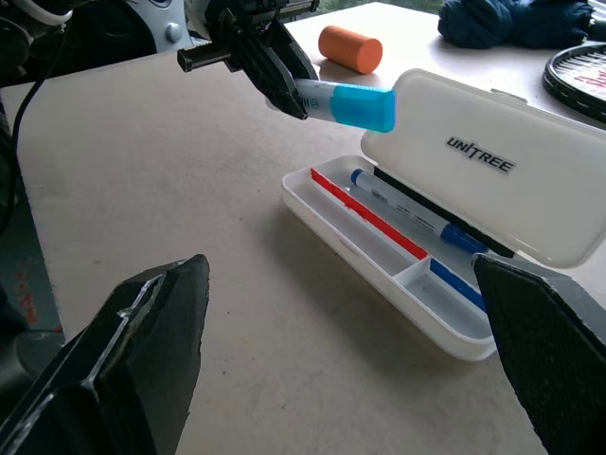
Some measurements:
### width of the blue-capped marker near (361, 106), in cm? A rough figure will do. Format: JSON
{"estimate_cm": 3}

